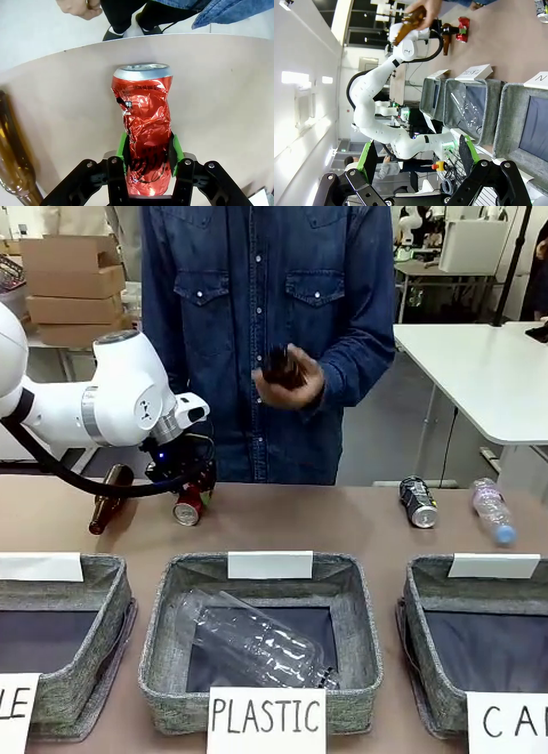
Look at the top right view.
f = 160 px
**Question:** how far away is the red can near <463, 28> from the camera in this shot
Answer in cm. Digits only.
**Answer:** 65.8

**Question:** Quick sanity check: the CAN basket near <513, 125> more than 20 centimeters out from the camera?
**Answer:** yes

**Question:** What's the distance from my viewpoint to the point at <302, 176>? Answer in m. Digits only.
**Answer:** 2.143

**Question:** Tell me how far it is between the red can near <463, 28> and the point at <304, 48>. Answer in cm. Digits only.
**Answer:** 283.0

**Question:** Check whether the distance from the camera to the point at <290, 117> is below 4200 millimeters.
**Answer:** yes

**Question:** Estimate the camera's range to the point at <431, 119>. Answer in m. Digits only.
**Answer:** 0.850

